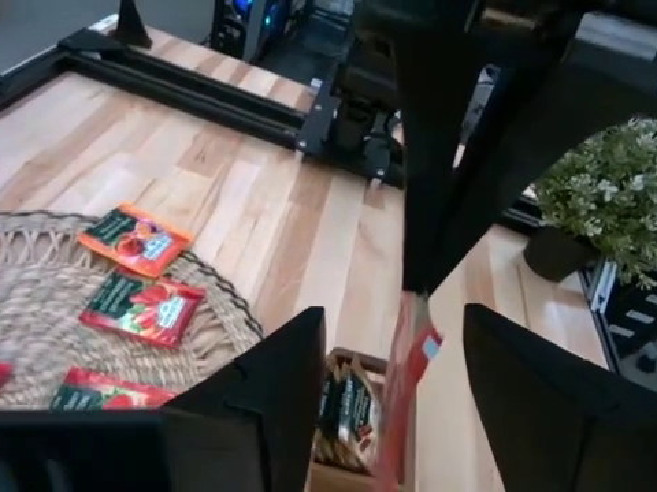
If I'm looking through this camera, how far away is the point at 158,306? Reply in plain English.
The depth is 369 millimeters.
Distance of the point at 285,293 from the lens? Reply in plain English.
432 millimeters.
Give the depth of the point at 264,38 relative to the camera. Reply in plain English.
Around 2109 millimeters.
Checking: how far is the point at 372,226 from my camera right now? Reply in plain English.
Looks like 543 millimeters.
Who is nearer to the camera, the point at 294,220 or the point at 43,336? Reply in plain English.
The point at 43,336 is closer.
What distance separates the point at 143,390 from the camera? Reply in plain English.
It's roughly 323 millimeters from the lens.
